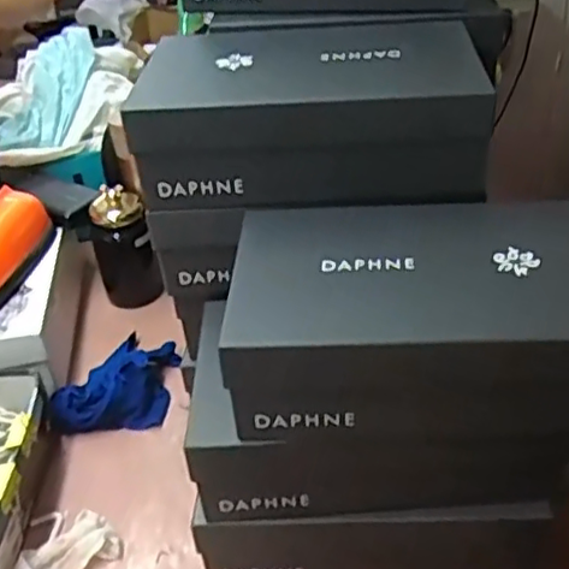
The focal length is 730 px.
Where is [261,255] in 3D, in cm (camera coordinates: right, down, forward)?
(-1.8, -2.3, 57.4)

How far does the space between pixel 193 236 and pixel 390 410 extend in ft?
0.792

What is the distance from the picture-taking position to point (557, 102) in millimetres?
1083

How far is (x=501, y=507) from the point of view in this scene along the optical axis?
1.973 ft

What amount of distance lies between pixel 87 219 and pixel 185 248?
0.349 metres

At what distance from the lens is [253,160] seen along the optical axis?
0.608 metres

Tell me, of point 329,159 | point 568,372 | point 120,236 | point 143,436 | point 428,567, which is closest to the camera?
point 568,372

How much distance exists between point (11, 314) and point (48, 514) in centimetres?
22.2

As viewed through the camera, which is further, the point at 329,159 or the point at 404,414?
the point at 329,159

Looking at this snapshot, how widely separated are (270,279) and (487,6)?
404 mm

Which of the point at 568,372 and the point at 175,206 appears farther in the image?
the point at 175,206

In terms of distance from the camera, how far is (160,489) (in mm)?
777

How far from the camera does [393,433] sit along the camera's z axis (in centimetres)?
55.0

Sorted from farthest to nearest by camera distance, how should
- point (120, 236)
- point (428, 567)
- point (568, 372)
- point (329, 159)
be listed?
point (428, 567) → point (120, 236) → point (329, 159) → point (568, 372)

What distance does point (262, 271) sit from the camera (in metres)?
0.555

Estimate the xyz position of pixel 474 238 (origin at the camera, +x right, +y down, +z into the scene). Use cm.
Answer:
(15.0, -3.6, 57.2)

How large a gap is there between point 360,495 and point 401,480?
3.7 centimetres

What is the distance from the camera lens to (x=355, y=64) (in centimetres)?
63.8

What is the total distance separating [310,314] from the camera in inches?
20.51

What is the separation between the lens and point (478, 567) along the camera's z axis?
1.119 meters

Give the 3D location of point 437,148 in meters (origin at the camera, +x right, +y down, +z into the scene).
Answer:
(0.125, -0.111, 0.595)

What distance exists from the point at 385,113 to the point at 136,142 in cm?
20.1

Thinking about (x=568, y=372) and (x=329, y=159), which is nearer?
(x=568, y=372)
